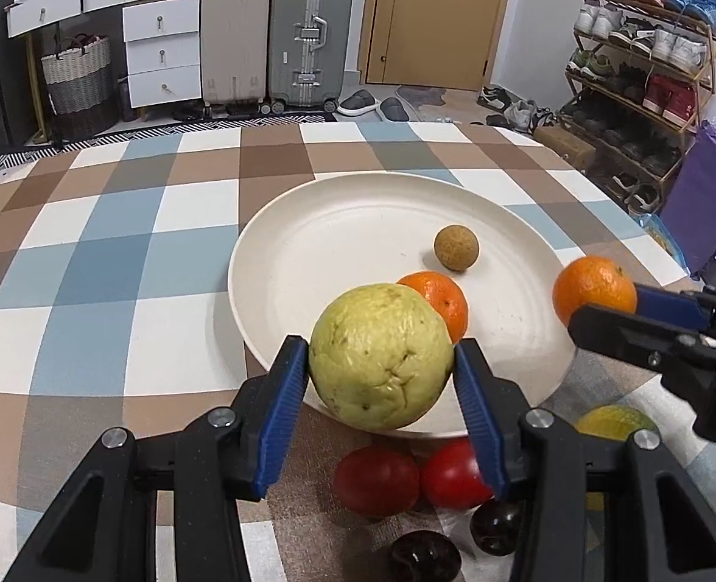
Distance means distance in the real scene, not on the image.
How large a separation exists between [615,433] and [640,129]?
166.2cm

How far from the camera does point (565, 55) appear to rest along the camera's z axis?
4.982 ft

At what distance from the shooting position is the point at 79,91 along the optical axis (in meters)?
1.12

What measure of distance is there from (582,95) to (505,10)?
3.146 feet

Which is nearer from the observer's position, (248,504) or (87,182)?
(248,504)

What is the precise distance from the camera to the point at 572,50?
4.796ft

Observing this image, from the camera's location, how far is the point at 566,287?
0.14m

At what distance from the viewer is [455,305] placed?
6.80 inches

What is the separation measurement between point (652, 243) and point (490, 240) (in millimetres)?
211

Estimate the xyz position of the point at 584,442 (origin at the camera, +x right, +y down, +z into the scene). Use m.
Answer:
(0.052, 0.038, 0.071)

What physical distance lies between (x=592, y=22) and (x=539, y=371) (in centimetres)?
167.6

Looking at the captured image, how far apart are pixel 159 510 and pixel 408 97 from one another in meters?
2.15

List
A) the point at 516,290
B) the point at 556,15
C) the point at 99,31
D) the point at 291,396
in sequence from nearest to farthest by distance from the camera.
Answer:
the point at 291,396 → the point at 516,290 → the point at 99,31 → the point at 556,15

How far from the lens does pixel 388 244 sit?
0.804 ft

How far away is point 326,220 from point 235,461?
19.6 cm

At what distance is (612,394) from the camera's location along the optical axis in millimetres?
177

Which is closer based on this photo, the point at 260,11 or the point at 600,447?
the point at 600,447

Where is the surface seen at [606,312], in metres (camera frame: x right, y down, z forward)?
(0.093, 0.011, 0.119)

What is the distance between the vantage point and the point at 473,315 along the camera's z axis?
0.21m

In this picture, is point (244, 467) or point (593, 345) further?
point (593, 345)

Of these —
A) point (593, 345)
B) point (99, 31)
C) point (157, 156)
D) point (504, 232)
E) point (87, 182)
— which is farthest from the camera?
point (99, 31)

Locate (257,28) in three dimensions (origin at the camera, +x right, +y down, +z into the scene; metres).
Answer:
(-0.441, -1.072, 1.240)

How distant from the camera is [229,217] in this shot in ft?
0.85
